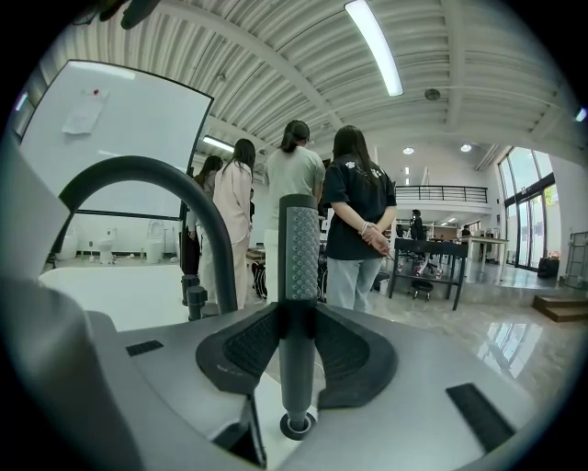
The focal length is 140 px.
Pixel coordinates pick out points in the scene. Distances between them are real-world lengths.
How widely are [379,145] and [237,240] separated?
2781 mm

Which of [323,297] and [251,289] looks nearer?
[323,297]

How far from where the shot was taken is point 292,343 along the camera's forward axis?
0.312 feet

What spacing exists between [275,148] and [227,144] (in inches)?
42.96

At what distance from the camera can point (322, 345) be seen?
3.43 inches

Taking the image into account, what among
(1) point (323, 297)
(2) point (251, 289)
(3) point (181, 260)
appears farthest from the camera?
(2) point (251, 289)

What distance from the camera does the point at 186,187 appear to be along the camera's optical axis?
109mm

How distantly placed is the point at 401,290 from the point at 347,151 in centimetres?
221.9

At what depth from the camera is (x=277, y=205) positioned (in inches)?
30.66

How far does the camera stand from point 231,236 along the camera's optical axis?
93.5 centimetres

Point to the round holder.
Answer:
(294, 426)

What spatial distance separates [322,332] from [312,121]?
2917mm

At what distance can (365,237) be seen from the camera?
23.38 inches

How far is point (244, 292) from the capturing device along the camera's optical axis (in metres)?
1.107

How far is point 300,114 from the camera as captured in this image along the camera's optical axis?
1.898 m

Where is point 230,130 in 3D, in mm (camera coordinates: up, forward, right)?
(2134, 2166, -1334)

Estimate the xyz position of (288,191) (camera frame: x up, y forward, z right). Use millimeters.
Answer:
(258, 750, -48)
